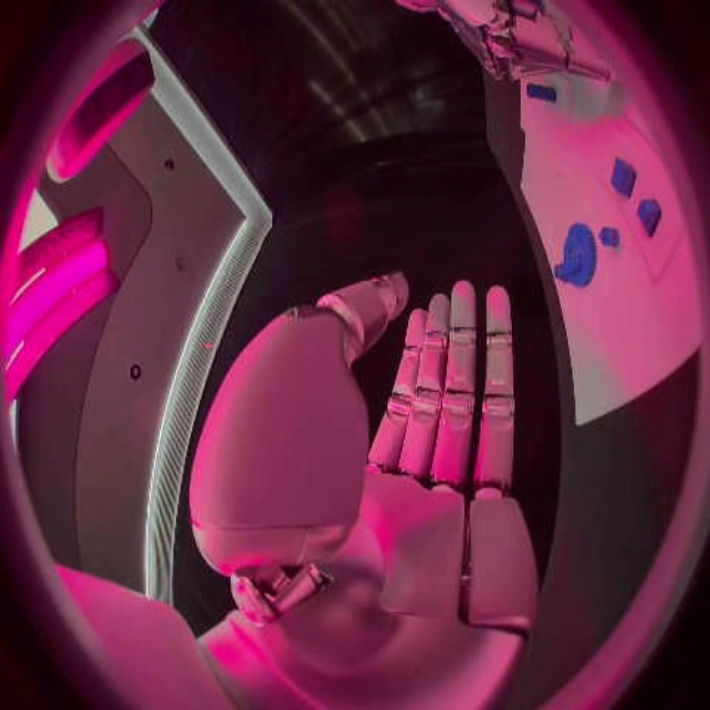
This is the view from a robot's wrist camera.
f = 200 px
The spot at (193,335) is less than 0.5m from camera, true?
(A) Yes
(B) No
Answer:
B
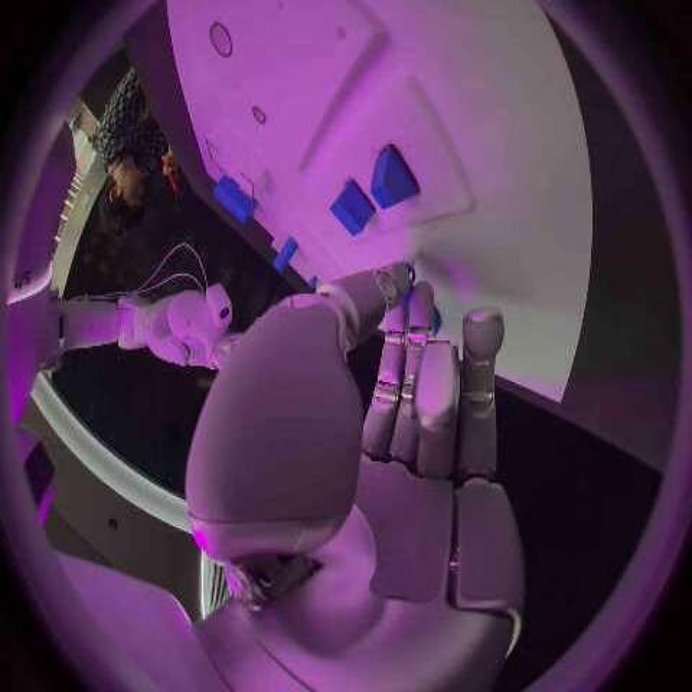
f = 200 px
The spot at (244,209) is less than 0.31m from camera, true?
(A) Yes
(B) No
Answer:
A
